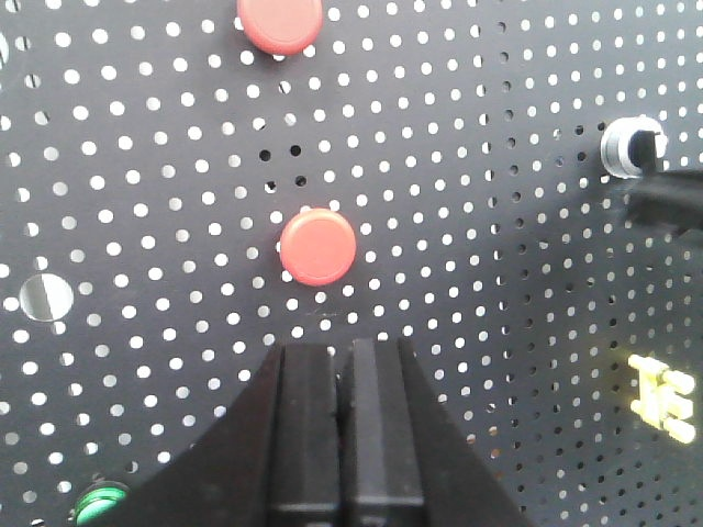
1. Quick one: depth of the spot at <282, 133>?
It's roughly 27.4 centimetres from the lens.
2. Would you say the spot at <548, 323> or the spot at <119, 508> is farther from the camera?
Farther: the spot at <548, 323>
3. Depth reading at the spot at <299, 92>?
27.4 centimetres from the camera.
